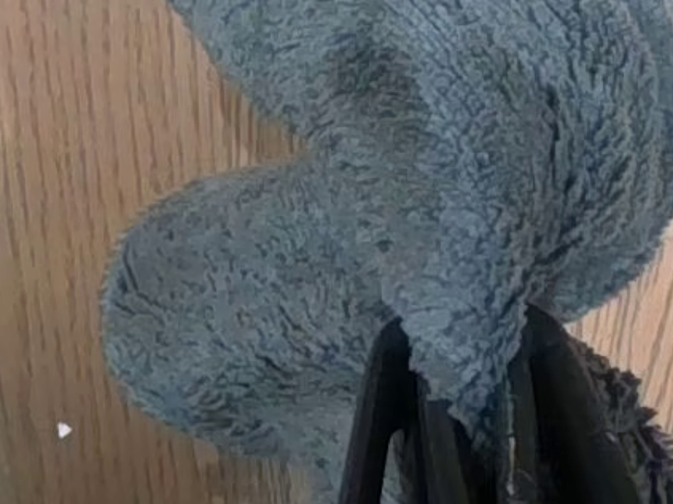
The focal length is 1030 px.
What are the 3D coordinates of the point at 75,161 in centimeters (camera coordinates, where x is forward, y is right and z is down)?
(46.9, -11.6, -3.8)

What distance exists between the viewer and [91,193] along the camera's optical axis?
0.472 metres

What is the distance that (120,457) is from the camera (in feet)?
1.686

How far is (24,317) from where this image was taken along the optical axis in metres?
0.494

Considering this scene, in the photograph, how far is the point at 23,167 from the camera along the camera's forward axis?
0.471 metres

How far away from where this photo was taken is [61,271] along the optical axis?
0.485 m

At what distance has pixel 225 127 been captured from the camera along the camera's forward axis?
1.508 ft

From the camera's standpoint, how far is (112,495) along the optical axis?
52.1cm

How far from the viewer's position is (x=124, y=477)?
0.517m

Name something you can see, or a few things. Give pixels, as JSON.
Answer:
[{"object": "cloth", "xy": [414, 115]}]
